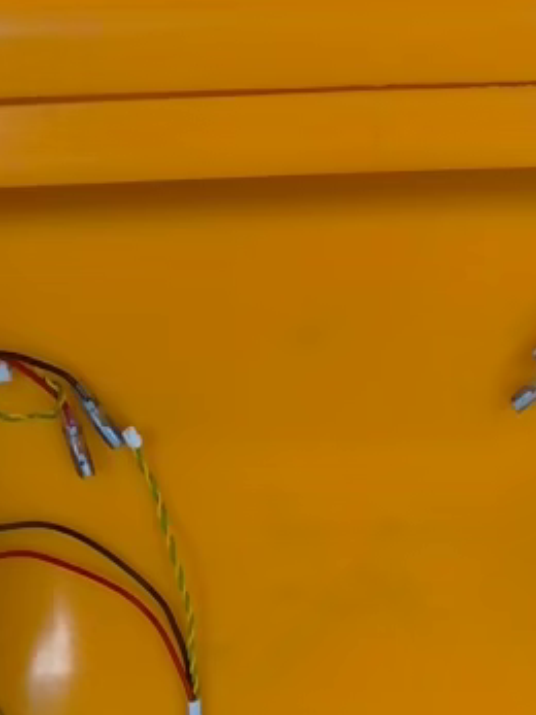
Range to the yellow bin at pixel <353, 116>? Tell me briefly.
=> Roughly 160 mm from the viewpoint.
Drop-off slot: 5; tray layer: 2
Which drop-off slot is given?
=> Slot 5
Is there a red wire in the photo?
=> Yes, there is.
quick q: the surface at <417, 145> under 100 mm from the cam? Return a boolean.
=> false
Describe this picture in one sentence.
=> Several thin wires with small connectors lie at the left on a smooth orange-yellow surface, with part of another connector at the right edge.
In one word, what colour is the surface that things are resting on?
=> Orange
